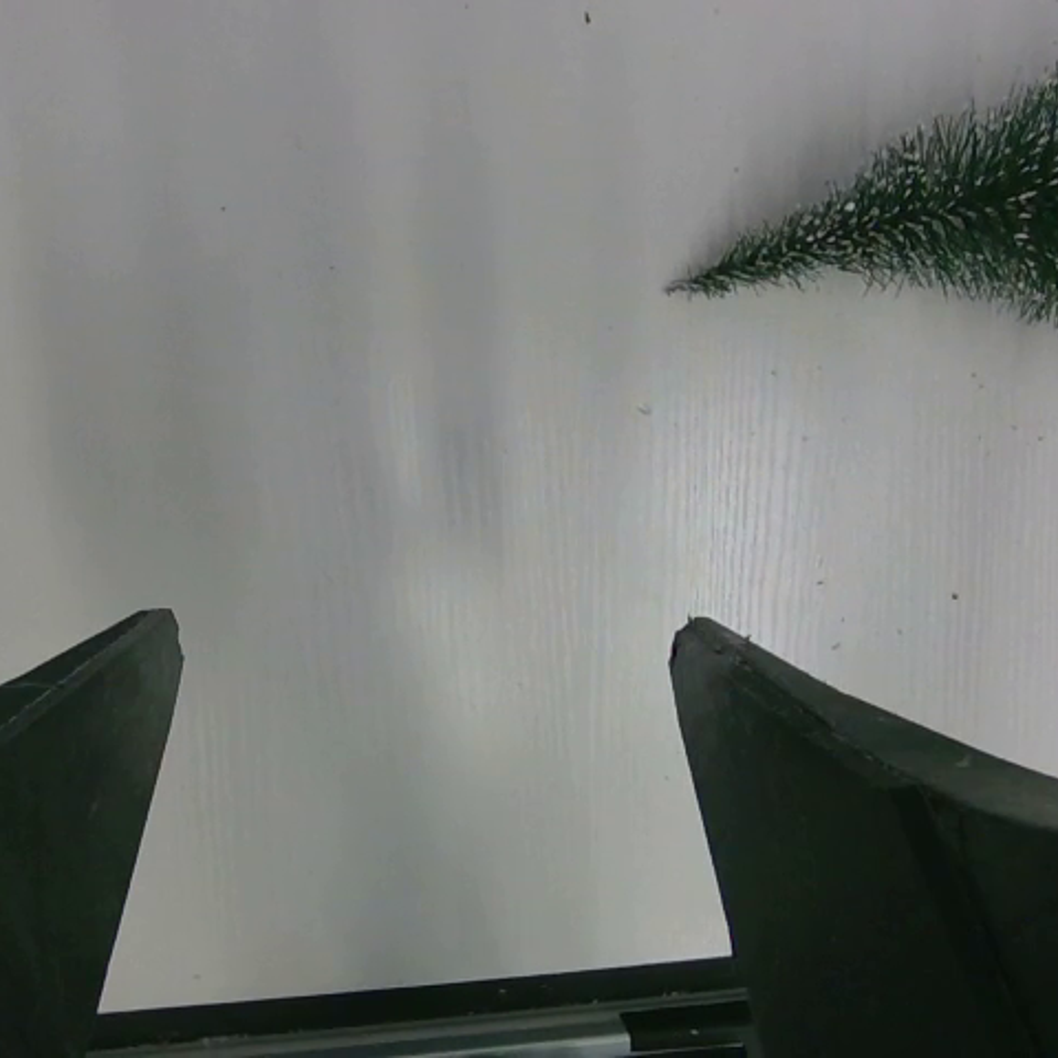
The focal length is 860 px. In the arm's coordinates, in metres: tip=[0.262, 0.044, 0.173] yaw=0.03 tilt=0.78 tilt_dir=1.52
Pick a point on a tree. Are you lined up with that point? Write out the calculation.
Tree: pixel (984, 208)
Where the gripper would land if it went straight down: (387, 543)
Offset right in the image ≈ 0.198 m
Offset up in the image ≈ 0.113 m
Image right, in the arm's axes = (cos(yaw), sin(yaw)) = (cos(0.03), sin(0.03)) = (1.000, 0.030)
Image up, in the arm's axes = (-sin(yaw), cos(yaw)) = (-0.030, 1.000)
Move = offset right × image right + offset up × image up = 0.198 × (1.000, 0.030) + 0.113 × (-0.030, 1.000) = (0.195, 0.119) m
Goal = tip + move = (0.262, 0.044) + (0.195, 0.119) = (0.457, 0.163) m
Length of the move = √(0.195² + 0.119²) = 0.228 m
Lined up (within 0.02 m)? 0.228 ≥ 0.02, so no
